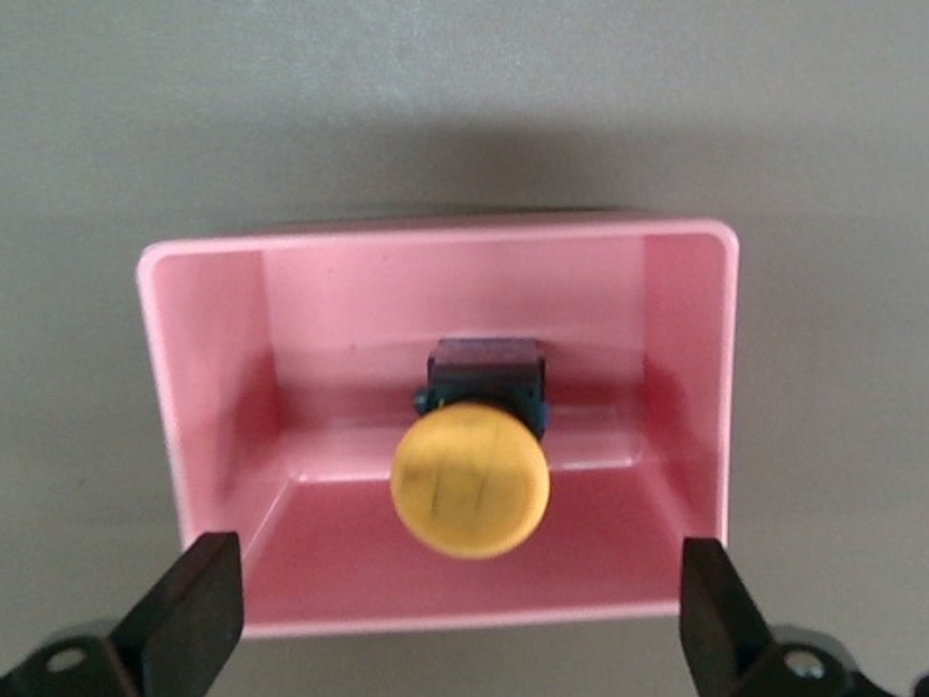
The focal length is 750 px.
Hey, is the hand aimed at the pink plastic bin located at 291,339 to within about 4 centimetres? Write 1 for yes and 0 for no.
0
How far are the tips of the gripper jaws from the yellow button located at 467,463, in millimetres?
I'd put it at 24 millimetres.
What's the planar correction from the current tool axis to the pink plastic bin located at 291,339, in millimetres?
Move 65 millimetres to the left and 30 millimetres up.
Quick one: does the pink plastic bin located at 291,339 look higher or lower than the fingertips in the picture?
In the picture, the pink plastic bin located at 291,339 appears higher than the fingertips.
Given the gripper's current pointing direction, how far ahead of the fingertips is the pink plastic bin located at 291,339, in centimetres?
Roughly 9.5 centimetres ahead of the tips.
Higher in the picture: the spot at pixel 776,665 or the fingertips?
In the picture, the fingertips appear higher than the spot at pixel 776,665.
